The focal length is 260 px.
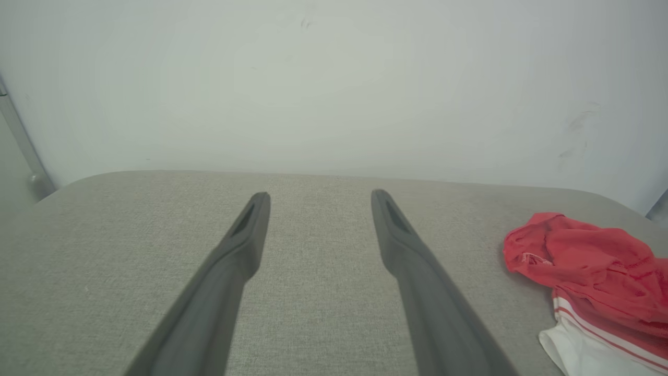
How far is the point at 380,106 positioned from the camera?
60.7 centimetres

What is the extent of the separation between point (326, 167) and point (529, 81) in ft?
1.779

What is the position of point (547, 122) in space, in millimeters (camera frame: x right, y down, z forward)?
(576, -152, 660)

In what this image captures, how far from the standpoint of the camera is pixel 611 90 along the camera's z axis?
2.063 feet

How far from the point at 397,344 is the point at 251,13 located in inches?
23.17

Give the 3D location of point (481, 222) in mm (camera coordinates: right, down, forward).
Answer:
(228, 65, 383)

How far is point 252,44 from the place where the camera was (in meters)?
0.524

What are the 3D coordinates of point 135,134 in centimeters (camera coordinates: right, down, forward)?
(-46.9, -10.8, 60.0)

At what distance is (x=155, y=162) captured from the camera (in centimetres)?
63.8

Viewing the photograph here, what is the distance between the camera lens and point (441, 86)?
1.955 feet

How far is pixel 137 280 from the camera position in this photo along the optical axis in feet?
0.818

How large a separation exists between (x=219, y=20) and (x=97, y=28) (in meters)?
0.247

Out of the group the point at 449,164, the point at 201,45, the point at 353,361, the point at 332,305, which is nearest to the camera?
the point at 353,361

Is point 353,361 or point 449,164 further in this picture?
point 449,164

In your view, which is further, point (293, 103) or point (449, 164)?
point (449, 164)

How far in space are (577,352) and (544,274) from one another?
0.244 ft

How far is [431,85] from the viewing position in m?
0.591

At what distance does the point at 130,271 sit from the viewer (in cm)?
25.8

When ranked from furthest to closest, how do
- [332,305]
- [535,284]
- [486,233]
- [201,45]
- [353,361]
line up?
[201,45] → [486,233] → [535,284] → [332,305] → [353,361]

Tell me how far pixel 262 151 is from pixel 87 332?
483 millimetres

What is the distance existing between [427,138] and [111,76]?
738mm

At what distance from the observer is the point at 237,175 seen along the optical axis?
47.0cm
